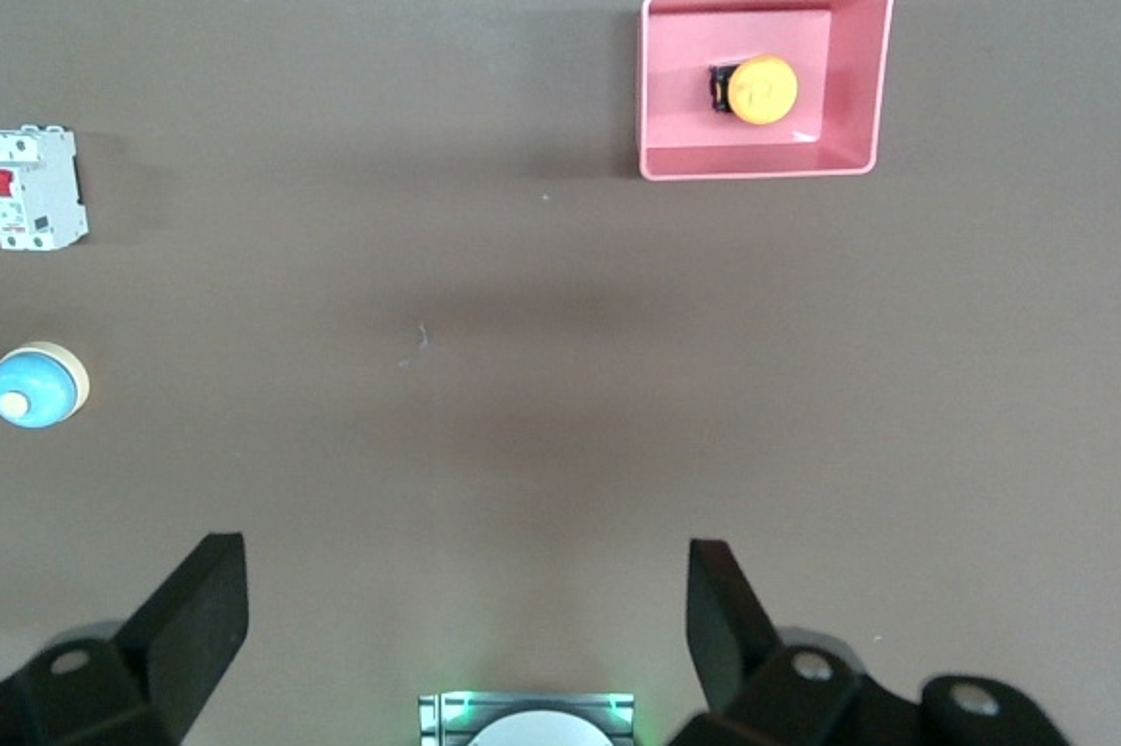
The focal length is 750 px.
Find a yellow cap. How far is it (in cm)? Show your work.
Location: (762, 92)
Opposite edges: (729, 90), (797, 90)
Apparent span = 797 - 729 = 68 px
Real span ≈ 3.9 cm
Distance = focal length · real span / apparent span = 750 · 3.9 / 68 = 43.0 cm
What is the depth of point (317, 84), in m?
0.51
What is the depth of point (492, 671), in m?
0.67
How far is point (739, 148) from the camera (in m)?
0.52
